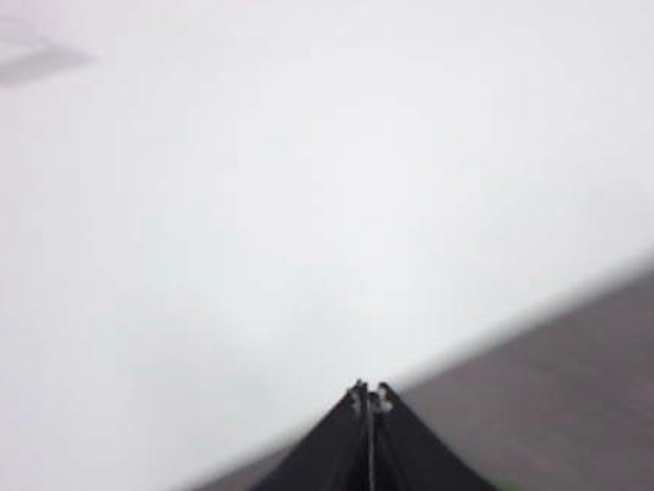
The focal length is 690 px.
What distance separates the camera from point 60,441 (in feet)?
2.38

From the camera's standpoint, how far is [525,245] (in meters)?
0.86

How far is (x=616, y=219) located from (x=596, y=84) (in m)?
0.18

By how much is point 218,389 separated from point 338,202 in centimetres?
24.6

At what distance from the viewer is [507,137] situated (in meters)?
0.81

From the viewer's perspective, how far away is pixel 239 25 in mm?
698

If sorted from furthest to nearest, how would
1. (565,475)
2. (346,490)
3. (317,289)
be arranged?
(317,289)
(565,475)
(346,490)

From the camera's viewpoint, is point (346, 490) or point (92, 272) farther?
point (92, 272)

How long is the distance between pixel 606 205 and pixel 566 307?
0.14 metres

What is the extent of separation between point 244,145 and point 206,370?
0.25 metres

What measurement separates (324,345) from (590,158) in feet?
1.35

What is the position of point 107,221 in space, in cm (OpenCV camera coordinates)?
(-21.5, -2.4, 69.6)

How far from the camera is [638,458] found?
0.64m

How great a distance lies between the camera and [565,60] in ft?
2.67

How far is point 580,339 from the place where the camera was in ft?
2.69

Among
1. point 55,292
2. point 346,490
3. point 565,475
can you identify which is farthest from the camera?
point 55,292

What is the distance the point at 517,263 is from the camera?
2.842ft

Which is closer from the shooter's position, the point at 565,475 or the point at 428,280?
the point at 565,475

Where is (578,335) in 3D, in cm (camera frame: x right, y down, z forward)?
(31.0, 11.1, 83.1)

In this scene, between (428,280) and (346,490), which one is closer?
(346,490)

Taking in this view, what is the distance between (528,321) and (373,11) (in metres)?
0.43

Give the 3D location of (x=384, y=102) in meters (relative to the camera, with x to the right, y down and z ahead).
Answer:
(0.062, -0.156, 0.755)

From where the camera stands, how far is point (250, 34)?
2.307ft
